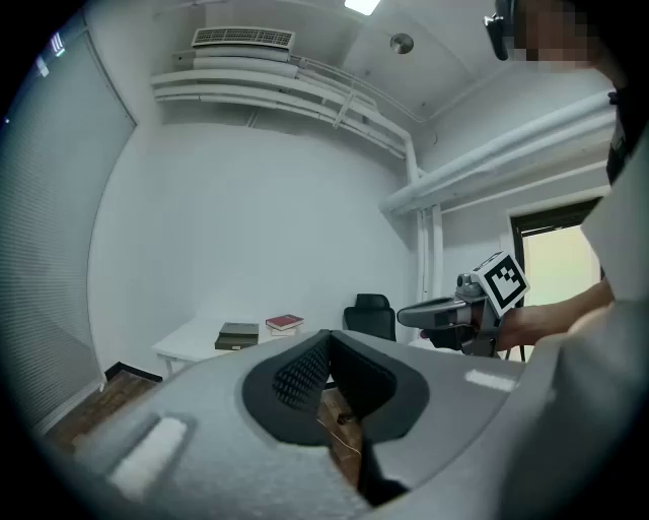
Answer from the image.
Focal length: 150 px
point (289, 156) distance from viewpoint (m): 1.32
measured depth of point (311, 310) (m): 1.34
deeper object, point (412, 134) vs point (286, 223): point (412, 134)
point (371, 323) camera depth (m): 1.33
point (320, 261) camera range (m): 1.39
